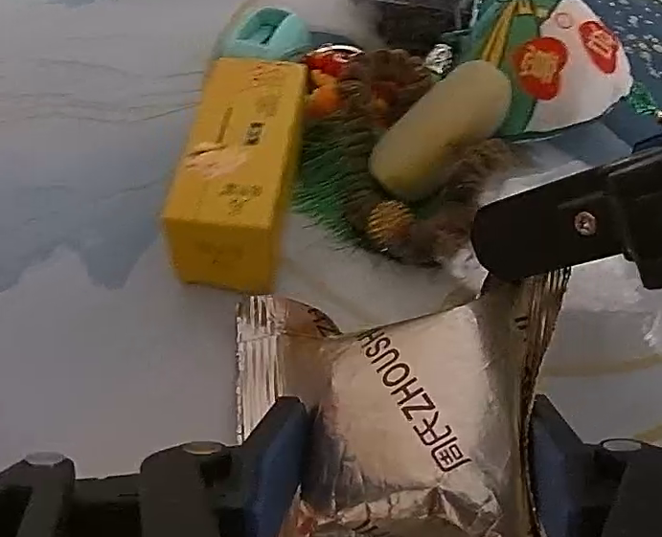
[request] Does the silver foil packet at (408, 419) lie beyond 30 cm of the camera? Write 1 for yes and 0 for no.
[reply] 0
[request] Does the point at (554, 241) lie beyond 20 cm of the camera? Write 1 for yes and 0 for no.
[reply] 0
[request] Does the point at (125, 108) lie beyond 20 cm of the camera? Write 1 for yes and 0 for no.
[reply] 1
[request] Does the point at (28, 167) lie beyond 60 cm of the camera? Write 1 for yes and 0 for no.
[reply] 0
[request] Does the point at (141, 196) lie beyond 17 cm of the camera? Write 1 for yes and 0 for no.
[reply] 1
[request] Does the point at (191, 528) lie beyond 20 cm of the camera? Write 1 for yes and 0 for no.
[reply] 0
